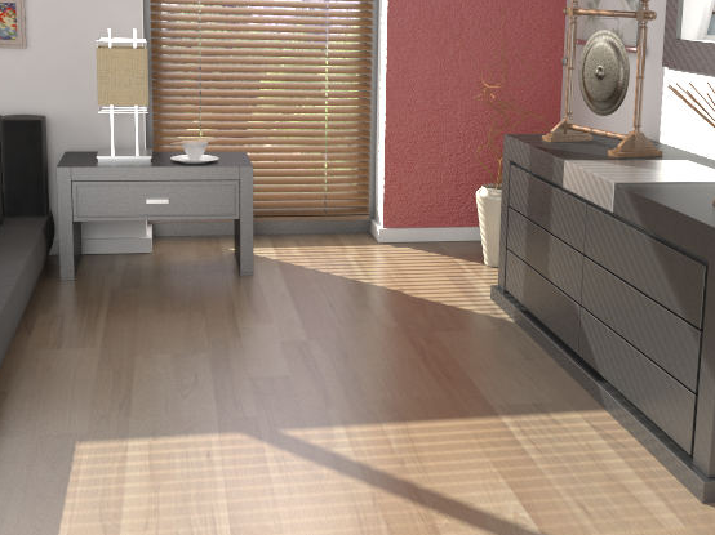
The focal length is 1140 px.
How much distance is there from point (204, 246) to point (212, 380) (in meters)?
1.72

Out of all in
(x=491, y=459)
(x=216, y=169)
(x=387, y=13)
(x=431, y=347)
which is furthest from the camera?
(x=387, y=13)

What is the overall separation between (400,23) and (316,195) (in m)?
0.86

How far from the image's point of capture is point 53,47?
15.0 feet

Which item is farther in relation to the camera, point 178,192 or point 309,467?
point 178,192

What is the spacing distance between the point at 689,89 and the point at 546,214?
0.71 m

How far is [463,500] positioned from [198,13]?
3.05 meters

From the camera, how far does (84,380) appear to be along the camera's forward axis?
129 inches

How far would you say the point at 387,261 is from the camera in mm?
4709

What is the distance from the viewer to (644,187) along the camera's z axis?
9.61ft

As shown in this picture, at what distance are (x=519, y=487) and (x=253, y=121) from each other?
9.45 feet

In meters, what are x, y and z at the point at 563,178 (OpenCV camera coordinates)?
(0.62, -0.27, 3.39)

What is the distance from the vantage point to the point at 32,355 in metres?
3.49

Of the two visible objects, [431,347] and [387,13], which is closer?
[431,347]

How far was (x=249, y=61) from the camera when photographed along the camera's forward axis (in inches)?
195

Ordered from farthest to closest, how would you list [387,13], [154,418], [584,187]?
[387,13] → [584,187] → [154,418]

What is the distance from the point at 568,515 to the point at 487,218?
2243 mm

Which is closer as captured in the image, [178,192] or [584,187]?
[584,187]

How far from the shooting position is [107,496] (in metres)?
2.54

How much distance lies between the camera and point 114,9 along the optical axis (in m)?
4.56

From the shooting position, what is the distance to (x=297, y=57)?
5.05 m

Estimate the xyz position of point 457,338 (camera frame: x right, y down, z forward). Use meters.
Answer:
(0.32, 0.23, 3.67)

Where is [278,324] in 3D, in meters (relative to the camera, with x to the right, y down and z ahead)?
(-0.26, 0.19, 3.81)
